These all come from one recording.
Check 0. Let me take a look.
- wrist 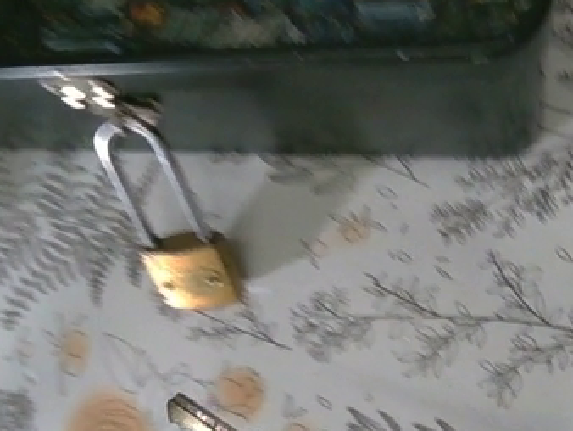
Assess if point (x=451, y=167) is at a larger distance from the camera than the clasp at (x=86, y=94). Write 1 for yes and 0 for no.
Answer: 1
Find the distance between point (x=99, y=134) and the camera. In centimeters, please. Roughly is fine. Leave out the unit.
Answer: 21
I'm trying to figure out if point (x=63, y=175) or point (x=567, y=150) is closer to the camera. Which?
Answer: point (x=567, y=150)
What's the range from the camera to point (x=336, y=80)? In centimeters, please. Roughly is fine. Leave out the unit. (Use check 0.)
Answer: 16
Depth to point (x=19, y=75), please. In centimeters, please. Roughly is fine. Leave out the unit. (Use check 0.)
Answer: 18
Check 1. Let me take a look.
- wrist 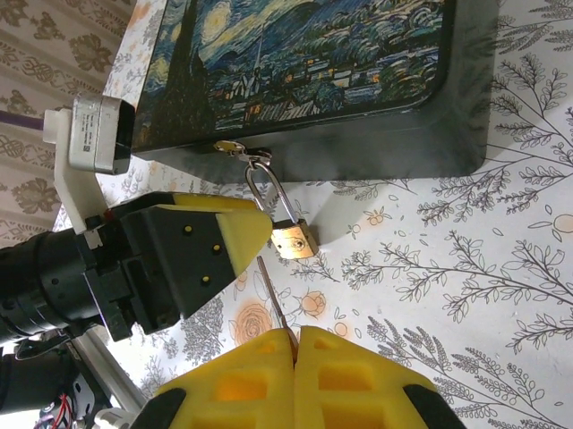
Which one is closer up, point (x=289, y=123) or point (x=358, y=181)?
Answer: point (x=289, y=123)
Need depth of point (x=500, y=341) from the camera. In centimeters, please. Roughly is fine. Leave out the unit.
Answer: 17
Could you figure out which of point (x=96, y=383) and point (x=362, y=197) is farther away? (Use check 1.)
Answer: point (x=96, y=383)
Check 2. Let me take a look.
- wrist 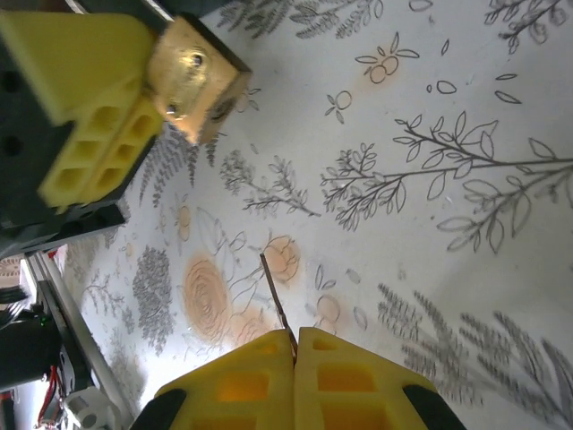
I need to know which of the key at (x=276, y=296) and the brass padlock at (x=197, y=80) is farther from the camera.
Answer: key
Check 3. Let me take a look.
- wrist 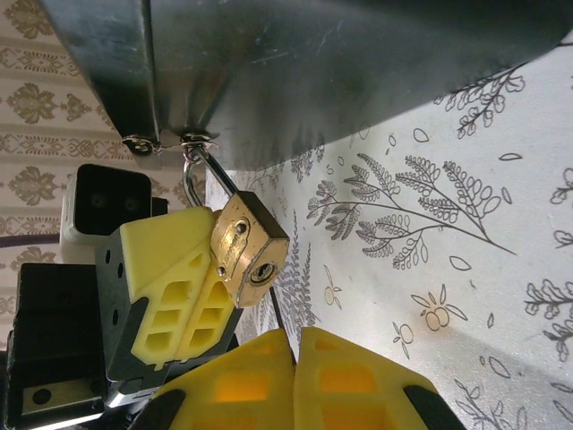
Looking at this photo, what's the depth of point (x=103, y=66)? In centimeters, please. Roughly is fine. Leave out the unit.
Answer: 7
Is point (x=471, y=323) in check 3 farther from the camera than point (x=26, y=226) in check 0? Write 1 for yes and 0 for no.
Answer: 0
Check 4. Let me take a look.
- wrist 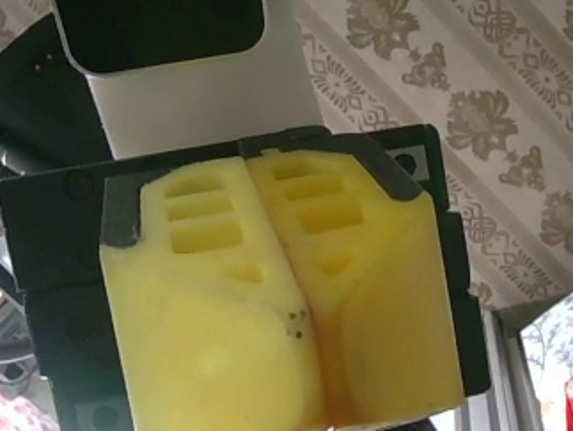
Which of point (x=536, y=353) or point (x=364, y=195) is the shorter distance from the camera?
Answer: point (x=364, y=195)
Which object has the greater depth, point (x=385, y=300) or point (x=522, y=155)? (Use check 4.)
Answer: point (x=522, y=155)
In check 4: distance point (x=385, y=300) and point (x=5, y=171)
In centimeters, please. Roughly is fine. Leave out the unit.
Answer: 19
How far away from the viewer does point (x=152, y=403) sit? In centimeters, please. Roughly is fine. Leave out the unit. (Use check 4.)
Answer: 9
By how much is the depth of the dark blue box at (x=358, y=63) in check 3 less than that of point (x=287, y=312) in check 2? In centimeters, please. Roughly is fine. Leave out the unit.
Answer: 5
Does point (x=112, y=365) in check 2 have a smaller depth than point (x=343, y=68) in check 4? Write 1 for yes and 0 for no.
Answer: 1
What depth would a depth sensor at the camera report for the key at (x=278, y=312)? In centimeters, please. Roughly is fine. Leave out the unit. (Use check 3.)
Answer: 22
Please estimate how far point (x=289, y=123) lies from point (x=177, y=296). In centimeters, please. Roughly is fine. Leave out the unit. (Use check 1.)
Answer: 10
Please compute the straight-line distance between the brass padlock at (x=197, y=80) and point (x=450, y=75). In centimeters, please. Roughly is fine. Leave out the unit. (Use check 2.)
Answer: 7
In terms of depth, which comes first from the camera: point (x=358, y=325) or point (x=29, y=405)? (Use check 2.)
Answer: point (x=358, y=325)
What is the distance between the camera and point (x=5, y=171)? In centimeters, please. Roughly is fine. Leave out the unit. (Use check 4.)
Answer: 24
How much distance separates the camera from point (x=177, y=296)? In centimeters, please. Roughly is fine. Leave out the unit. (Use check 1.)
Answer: 18
